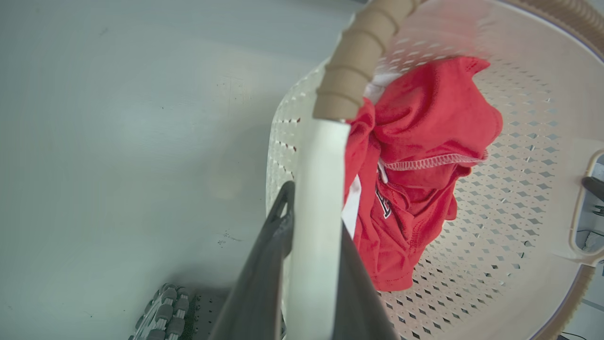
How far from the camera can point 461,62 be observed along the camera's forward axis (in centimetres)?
15.4
